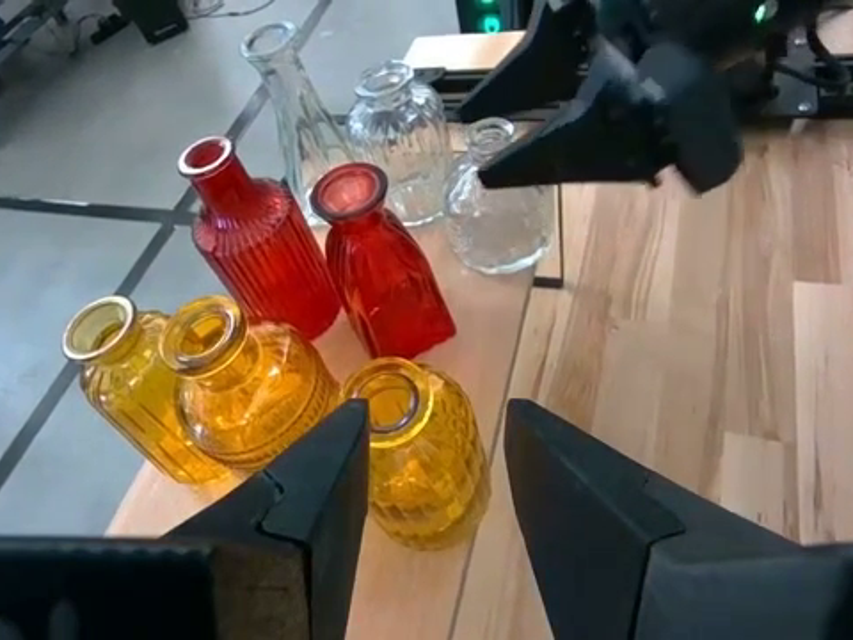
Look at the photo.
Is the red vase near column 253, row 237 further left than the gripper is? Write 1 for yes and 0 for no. 1
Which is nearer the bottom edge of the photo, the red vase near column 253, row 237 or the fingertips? The fingertips
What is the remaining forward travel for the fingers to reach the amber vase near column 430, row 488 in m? 0.083m
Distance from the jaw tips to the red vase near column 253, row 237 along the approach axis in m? 0.195m
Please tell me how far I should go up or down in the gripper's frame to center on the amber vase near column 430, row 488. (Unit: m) Down by 0.074m
